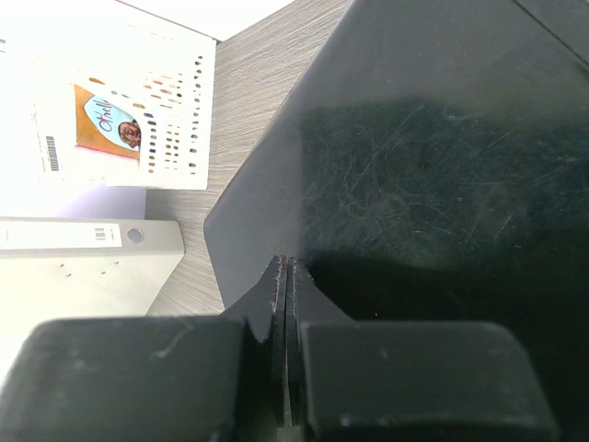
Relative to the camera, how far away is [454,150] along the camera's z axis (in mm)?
103

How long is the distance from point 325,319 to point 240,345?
0.046 m

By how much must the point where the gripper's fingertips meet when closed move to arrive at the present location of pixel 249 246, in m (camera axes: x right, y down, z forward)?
(-0.020, -0.005, 0.031)

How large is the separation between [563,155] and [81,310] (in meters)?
0.885

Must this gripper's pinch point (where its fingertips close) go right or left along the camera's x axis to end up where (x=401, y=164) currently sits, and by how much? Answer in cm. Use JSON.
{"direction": "right", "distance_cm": 3.7}

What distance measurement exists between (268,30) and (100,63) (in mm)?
269

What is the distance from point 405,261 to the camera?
0.115m

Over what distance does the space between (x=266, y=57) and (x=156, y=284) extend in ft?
1.645

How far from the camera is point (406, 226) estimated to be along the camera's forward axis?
0.115 meters

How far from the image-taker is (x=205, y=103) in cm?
61.1

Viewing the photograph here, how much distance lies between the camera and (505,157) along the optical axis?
9.3 cm

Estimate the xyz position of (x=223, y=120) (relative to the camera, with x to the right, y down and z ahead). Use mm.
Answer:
(-117, -162, 580)

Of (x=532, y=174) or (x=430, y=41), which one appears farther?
(x=430, y=41)

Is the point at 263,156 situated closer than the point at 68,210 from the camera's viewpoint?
Yes

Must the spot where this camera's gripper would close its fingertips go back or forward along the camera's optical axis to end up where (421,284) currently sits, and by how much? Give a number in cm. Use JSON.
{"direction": "back", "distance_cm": 3.9}

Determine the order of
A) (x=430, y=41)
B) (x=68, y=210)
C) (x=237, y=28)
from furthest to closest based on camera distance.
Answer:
1. (x=68, y=210)
2. (x=237, y=28)
3. (x=430, y=41)

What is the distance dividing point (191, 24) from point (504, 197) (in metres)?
0.595

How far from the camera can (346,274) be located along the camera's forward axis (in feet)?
0.437

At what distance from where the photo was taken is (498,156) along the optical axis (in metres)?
0.094

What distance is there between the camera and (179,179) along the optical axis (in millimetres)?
612

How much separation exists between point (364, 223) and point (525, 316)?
56mm

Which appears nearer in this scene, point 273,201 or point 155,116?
point 273,201

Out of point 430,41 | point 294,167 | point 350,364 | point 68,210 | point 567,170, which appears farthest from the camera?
point 68,210

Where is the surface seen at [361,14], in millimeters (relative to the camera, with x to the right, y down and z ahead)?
(24, -77, 133)

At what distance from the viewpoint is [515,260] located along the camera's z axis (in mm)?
90

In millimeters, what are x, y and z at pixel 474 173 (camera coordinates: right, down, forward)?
(49, -13, 99)

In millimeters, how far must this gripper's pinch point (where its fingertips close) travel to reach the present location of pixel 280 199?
31
